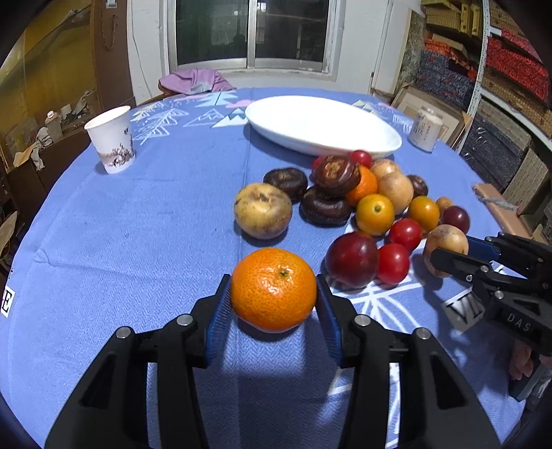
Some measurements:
Question: Scanning sideways across the image, starting from which edge, left or right, would the brownish-tan oval fruit at (393, 186) turn up later?
Answer: left

Question: After rotating the photo 90 degrees clockwise, is the brownish-tan oval fruit at (393, 186) higher or lower than the paper cup?
Answer: lower

Question: If pixel size alone were used to judge real size, would that method overestimate or underestimate the round orange fruit at (273, 287) relative to the paper cup?
Answer: overestimate

Question: Suppose scene points in front of the lens get negative z values. Which object's z is the minimum of the two, the paper cup or the round orange fruit at (273, 287)?
Answer: the paper cup

Question: If a pan meant to centre the paper cup went the wrong way, which edge of the view would the paper cup drift toward, right or left?
Answer: left

